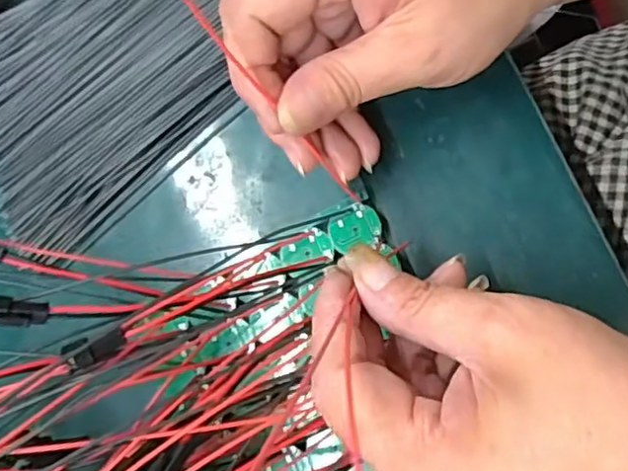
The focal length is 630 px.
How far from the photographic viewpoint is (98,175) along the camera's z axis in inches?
11.64

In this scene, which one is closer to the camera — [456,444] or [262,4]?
[456,444]

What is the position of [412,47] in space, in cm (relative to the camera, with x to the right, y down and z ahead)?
(3.3, -6.3, 20.6)

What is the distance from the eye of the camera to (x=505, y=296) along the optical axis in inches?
7.23

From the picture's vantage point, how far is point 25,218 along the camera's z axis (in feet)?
0.98

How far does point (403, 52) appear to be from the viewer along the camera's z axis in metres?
0.21

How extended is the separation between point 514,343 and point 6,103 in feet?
0.81

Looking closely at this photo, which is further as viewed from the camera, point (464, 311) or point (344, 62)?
point (344, 62)

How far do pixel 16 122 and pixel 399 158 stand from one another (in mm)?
167

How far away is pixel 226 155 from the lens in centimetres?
28.9

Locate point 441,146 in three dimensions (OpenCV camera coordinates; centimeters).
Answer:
(5.7, -3.9, 27.1)

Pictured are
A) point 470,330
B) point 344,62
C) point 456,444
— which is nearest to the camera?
point 456,444

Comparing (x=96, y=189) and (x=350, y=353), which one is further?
(x=96, y=189)

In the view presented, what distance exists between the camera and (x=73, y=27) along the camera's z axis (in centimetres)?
30.2

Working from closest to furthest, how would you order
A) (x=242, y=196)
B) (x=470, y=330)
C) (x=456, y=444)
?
(x=456, y=444), (x=470, y=330), (x=242, y=196)

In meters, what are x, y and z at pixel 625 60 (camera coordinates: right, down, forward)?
(0.200, -0.113, 0.376)

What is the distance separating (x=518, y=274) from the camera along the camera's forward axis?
0.26 meters

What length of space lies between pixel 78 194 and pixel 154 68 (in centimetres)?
6.4

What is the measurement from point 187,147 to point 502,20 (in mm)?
149

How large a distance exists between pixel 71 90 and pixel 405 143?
0.487 ft

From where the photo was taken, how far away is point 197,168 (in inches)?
11.47

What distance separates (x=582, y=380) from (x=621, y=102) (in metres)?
0.26

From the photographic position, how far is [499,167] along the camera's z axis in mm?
264
